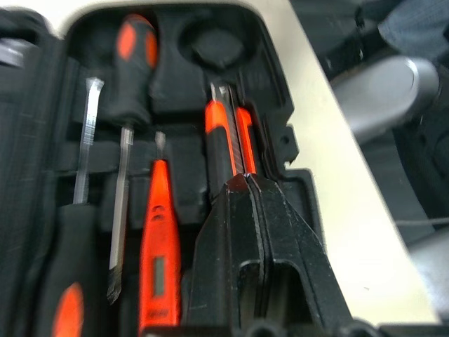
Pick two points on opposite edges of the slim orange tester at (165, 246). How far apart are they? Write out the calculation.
Real span: about 1.8 cm
Edge pixels: (141, 246), (180, 246)
Span in the image = 180 - 141 = 39 px
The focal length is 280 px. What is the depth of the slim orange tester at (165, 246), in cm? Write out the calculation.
Distance from the camera = focal length * real span / span in the image = 280 * 1.8 / 39 = 12.9 cm
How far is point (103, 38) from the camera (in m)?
0.197
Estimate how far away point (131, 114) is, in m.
0.160
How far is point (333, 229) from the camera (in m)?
0.157
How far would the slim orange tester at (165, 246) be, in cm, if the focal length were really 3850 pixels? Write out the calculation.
Distance from the camera = focal length * real span / span in the image = 3850 * 1.8 / 39 = 177.7 cm
